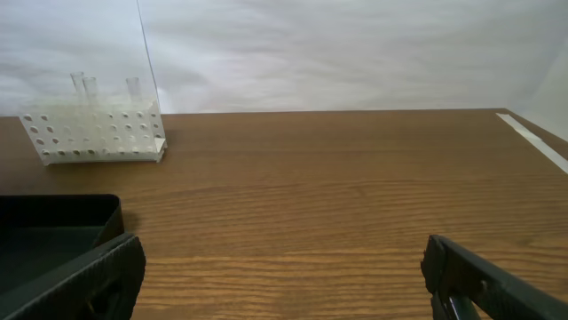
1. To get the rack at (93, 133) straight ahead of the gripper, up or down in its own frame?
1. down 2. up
1
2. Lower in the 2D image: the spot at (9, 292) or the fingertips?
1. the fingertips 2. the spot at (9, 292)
2
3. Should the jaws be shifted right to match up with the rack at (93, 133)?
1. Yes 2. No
2
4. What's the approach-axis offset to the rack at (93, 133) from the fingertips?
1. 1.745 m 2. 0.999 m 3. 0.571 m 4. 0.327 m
4
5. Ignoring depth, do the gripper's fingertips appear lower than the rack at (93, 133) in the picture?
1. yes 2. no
1
